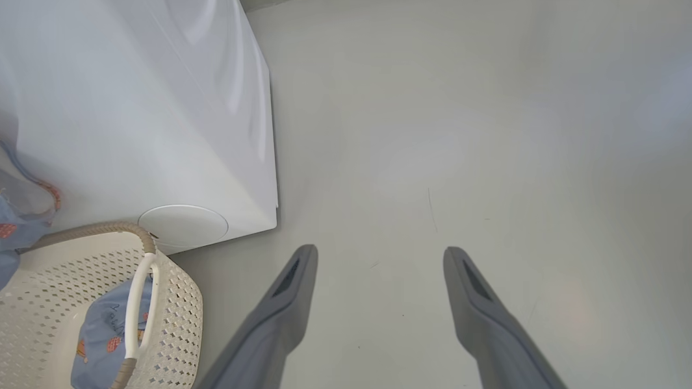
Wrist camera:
Prompt: How far apart are pixel (663, 8) and pixel (496, 77) in real space, point to point?
Response: 41.5 centimeters

Prompt: How far is it from pixel (528, 273) over to pixel (372, 271)?
Response: 19.8 centimeters

Prompt: Pixel (528, 273): how much farther than pixel (60, 106)?
Response: 10.6 centimeters

Prompt: Taking 17 centimeters as the threshold, is pixel (42, 241) beyond it from the camera? Answer yes or no.
Response: yes

